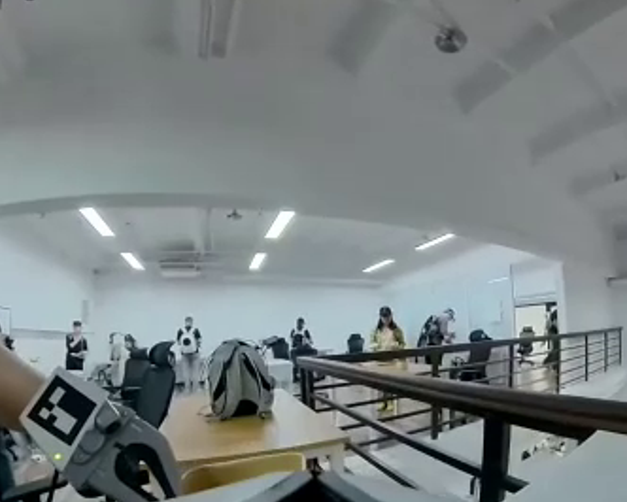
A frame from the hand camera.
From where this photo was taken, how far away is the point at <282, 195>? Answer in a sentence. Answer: The camera is separated from the point at <282, 195> by 8 feet.
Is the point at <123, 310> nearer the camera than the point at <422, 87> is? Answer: No
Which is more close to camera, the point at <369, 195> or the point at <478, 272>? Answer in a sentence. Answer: Out of the point at <369, 195> and the point at <478, 272>, closest to the camera is the point at <369, 195>.
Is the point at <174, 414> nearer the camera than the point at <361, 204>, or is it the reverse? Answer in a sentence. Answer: Between the point at <174, 414> and the point at <361, 204>, the one that comes first in depth is the point at <174, 414>.
